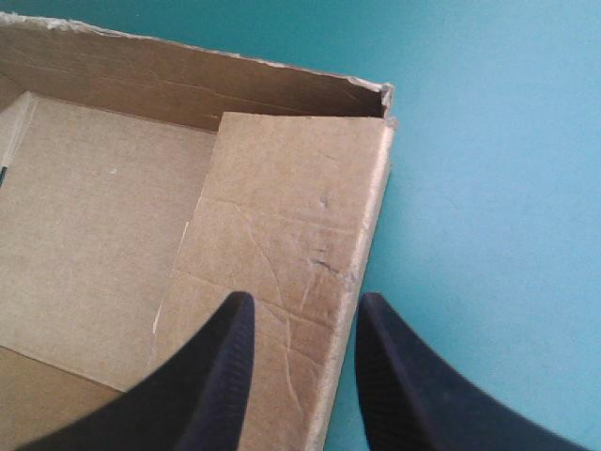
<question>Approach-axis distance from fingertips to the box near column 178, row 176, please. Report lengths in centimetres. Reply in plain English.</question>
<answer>For the fingertips to be even with the box, the arm must advance 18.4 cm.</answer>
